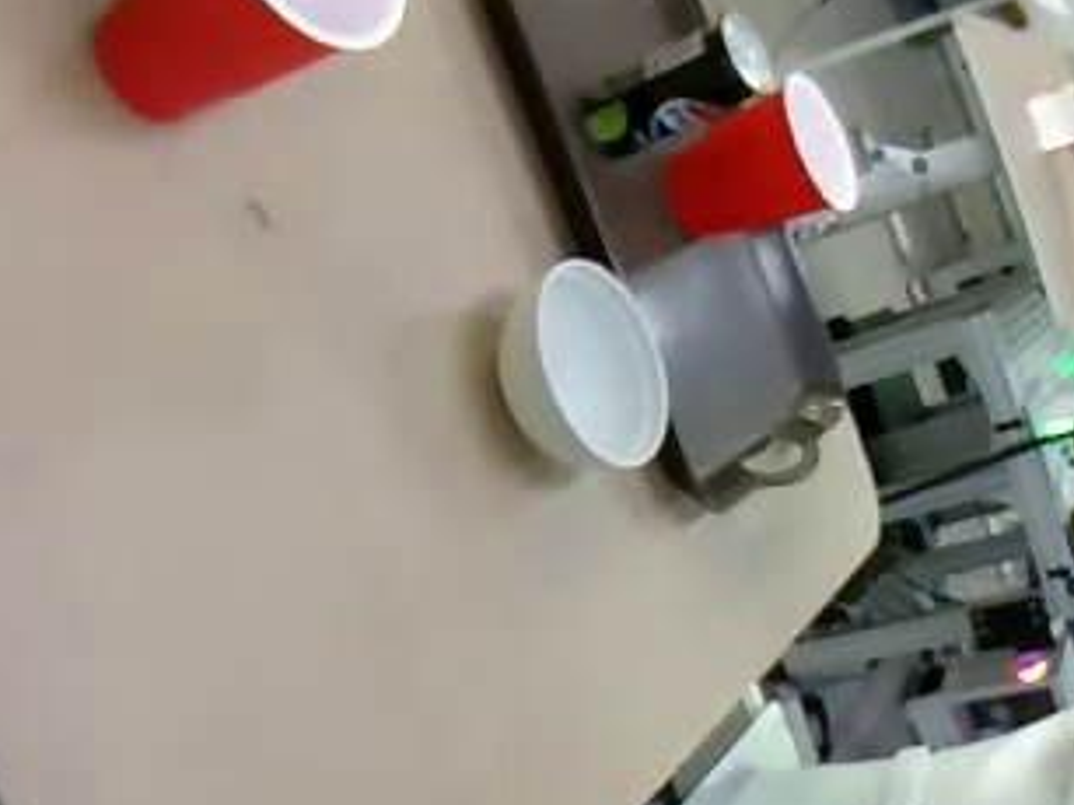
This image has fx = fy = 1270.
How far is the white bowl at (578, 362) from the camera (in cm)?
72.6
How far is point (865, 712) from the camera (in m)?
3.22
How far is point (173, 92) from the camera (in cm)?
49.3
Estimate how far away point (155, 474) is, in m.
0.52
